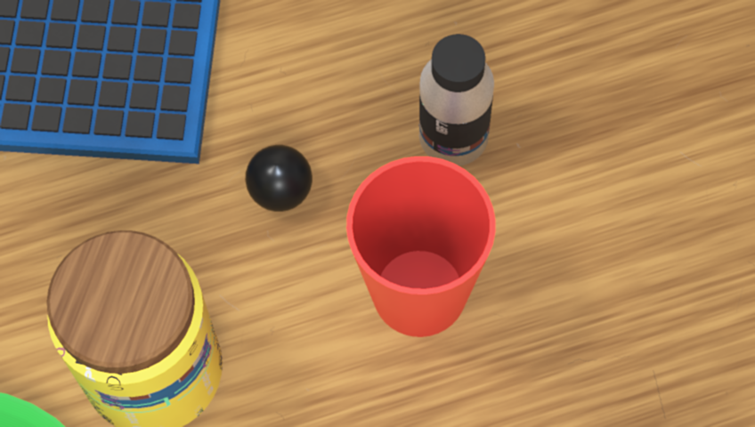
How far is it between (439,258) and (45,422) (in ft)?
0.80

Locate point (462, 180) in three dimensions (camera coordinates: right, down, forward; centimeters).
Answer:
(4.6, -1.8, 89.7)

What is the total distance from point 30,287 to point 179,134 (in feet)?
0.41

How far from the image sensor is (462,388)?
958mm

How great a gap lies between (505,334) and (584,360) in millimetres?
48

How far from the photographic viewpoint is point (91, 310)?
2.775 feet

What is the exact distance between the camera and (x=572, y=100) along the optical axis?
1.03 metres

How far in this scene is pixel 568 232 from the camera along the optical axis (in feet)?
3.26

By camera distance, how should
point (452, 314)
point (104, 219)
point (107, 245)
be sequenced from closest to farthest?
point (107, 245) → point (452, 314) → point (104, 219)

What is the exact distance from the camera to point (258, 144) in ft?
3.34

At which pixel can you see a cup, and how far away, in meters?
[420, 241], 0.975 meters

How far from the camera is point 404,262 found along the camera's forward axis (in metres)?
0.98

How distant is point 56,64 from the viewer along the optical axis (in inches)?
40.26

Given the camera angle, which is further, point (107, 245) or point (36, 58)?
point (36, 58)

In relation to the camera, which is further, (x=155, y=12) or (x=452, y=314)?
(x=155, y=12)

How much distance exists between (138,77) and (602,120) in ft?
0.93

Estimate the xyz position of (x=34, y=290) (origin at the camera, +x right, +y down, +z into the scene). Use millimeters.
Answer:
(-202, 45, 985)

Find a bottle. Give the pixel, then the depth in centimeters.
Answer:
[456,100], 93.8 centimeters

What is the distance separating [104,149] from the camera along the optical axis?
1.00 meters
